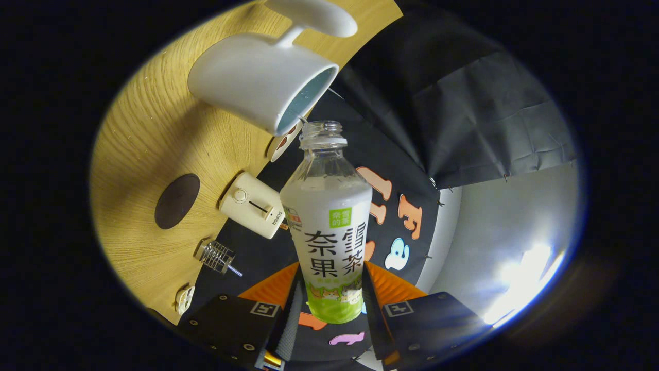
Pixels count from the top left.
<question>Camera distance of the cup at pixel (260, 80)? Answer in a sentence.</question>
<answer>It's about 0.062 m away.</answer>
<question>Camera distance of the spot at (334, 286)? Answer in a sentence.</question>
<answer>It's about 0.104 m away.</answer>
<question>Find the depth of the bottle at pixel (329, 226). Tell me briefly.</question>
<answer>Roughly 0.087 m.</answer>
